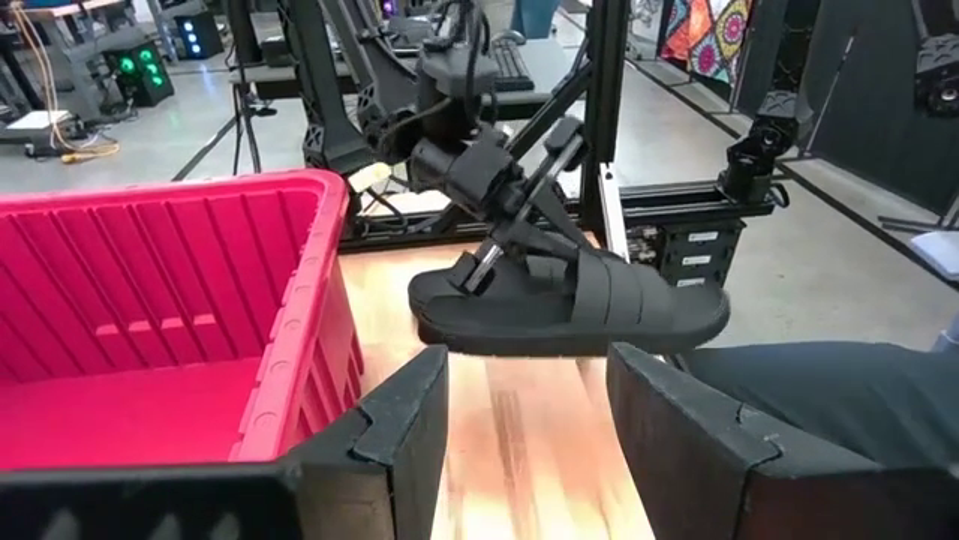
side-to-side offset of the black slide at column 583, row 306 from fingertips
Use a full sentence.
The side offset from the fingertips to the black slide at column 583, row 306 works out to 6.8 centimeters to the right.
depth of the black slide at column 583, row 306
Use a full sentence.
Seen from the camera, the black slide at column 583, row 306 lies at a depth of 38.5 centimeters.
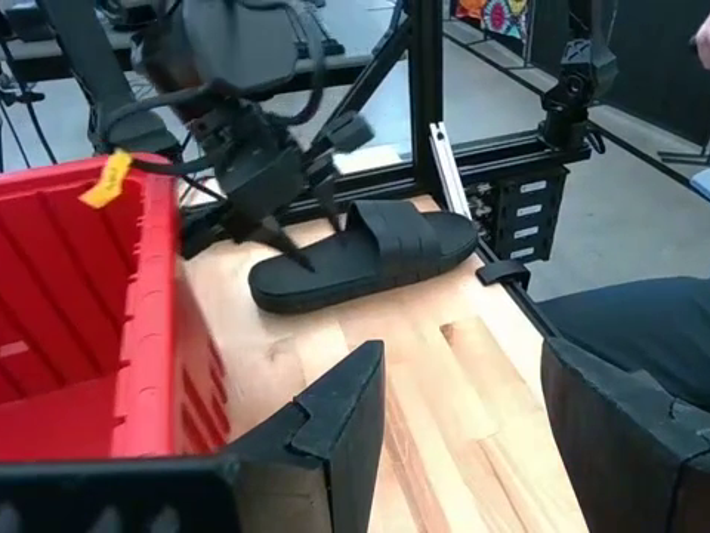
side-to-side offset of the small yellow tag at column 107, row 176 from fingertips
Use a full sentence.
The side offset from the fingertips to the small yellow tag at column 107, row 176 works out to 22.0 centimeters to the left.
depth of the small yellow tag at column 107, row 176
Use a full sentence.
Seen from the camera, the small yellow tag at column 107, row 176 lies at a depth of 31.7 centimeters.
